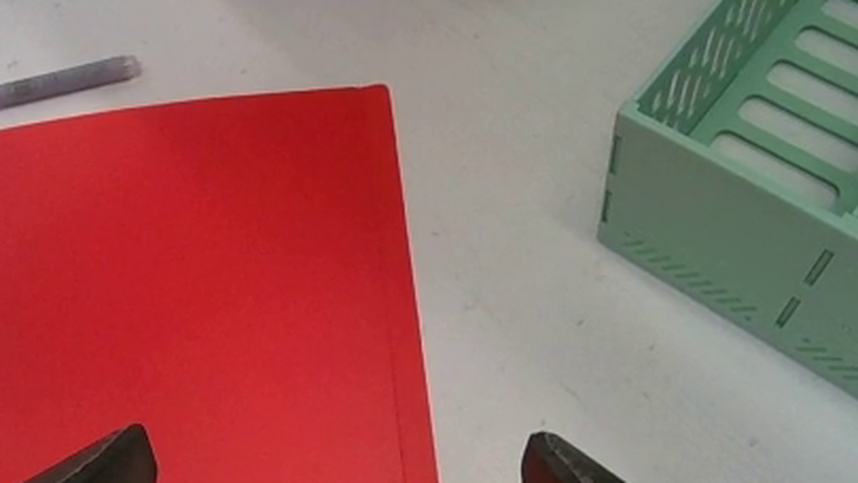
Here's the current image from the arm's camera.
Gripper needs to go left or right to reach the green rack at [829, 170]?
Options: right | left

right

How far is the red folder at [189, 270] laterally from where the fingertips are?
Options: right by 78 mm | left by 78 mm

left by 78 mm

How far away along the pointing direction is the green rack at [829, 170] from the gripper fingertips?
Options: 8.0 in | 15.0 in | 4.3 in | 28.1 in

8.0 in

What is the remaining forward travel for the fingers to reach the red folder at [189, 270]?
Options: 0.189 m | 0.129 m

0.189 m

